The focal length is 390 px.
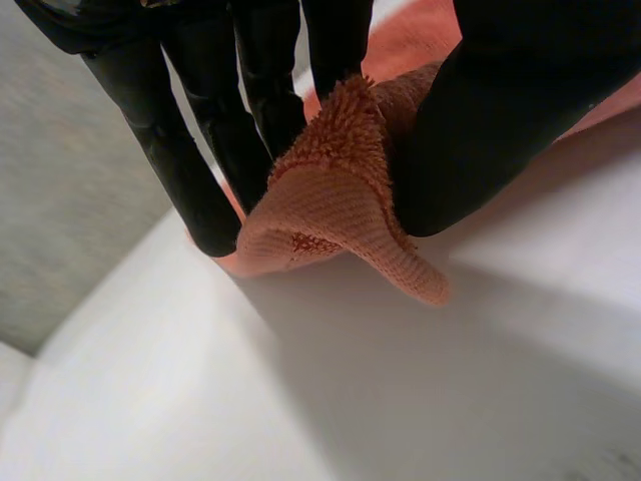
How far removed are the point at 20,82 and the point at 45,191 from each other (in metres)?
0.131

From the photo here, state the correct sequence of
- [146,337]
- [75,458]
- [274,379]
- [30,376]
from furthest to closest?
[30,376]
[146,337]
[75,458]
[274,379]

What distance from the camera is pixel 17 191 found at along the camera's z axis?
488 millimetres

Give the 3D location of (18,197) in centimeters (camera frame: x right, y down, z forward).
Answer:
(-38.1, -5.8, 49.0)

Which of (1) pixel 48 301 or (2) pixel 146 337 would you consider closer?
(2) pixel 146 337

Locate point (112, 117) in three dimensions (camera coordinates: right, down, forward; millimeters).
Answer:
(-279, -169, 521)

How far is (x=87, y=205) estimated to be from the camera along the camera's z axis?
52.7 centimetres

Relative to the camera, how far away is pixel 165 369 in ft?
0.766

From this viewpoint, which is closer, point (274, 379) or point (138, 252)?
point (274, 379)

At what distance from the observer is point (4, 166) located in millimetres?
477

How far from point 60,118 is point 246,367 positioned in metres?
0.480

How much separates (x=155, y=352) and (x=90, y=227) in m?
0.358

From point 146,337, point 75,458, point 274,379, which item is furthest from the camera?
point 146,337

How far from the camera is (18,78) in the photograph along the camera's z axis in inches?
18.39

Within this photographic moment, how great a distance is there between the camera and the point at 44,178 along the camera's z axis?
1.636ft

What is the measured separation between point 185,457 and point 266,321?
6.9 cm

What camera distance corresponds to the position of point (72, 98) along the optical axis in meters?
0.496

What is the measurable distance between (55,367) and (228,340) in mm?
306

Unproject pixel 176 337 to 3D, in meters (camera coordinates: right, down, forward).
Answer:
(-0.093, 0.060, 0.253)

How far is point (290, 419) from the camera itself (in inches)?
5.86

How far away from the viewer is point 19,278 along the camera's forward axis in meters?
0.506

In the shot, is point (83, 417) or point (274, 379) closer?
point (274, 379)
